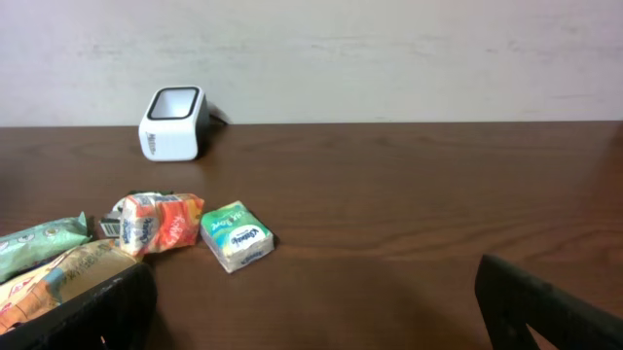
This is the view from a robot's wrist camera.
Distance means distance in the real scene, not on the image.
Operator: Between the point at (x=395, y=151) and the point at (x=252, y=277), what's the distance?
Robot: ~0.310m
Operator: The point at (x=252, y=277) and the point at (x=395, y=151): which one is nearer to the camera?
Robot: The point at (x=252, y=277) is the nearer one.
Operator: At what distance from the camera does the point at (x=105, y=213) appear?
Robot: About 0.400m.
